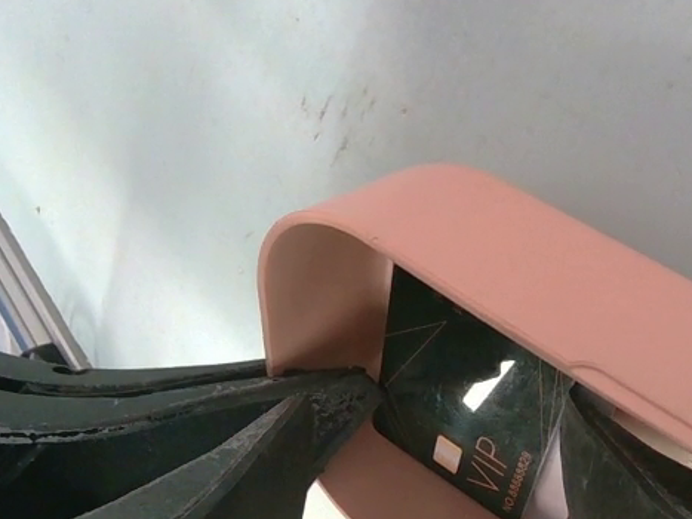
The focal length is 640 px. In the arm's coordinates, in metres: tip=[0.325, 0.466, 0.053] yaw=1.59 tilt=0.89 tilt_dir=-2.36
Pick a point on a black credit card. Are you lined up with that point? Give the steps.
Black credit card: pixel (473, 389)
Spot straight below the gripper: (476, 389)
Offset right in the picture ~ -0.001 m
Offset up in the picture ~ 0.000 m
Picture right, in the arm's axes = (cos(yaw), sin(yaw)) = (cos(1.59), sin(1.59)) = (-0.019, 1.000)
Picture up, in the arm's axes = (-sin(yaw), cos(yaw)) = (-1.000, -0.019)
Move = offset right * picture right + offset up * picture up = -0.001 * (-0.019, 1.000) + 0.000 * (-1.000, -0.019) = (0.000, -0.001) m
Goal = tip + move = (0.325, 0.466) + (0.000, -0.001) = (0.325, 0.465) m
Distance to move = sqrt(0.000**2 + (-0.001)**2) = 0.001 m
Lined up (within 0.02 m)? 0.001 < 0.02, so yes
